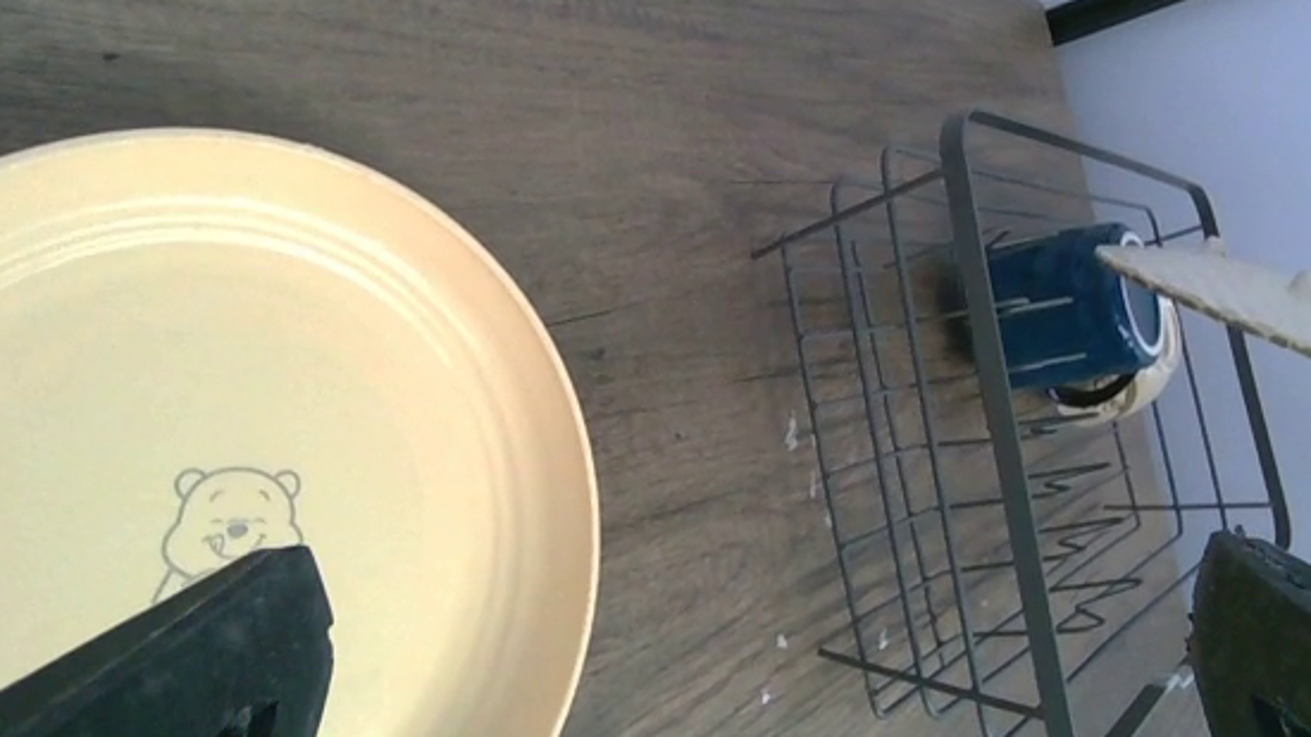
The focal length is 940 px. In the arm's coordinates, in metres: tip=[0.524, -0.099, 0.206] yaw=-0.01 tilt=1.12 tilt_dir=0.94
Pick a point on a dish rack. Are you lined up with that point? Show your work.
Dish rack: at (1016, 530)
Where the gripper would land, going straight down: (112, 622)
Error right in the picture: about 0.239 m
Error up in the picture: about 0.029 m
Picture right, in the arm's axes = (cos(yaw), sin(yaw)) = (cos(-0.01), sin(-0.01)) = (1.000, -0.010)
Picture up, in the arm's axes = (-sin(yaw), cos(yaw)) = (0.010, 1.000)
Move = error right * picture right + error up * picture up = 0.239 * (1.000, -0.010) + 0.029 * (0.010, 1.000) = (0.239, 0.027) m
Target = tip + move = (0.524, -0.099) + (0.239, 0.027) = (0.763, -0.072) m
Length of the move = sqrt(0.239^2 + 0.027^2) = 0.241 m
Lined up (within 0.02 m)? 0.241 >= 0.02, so no
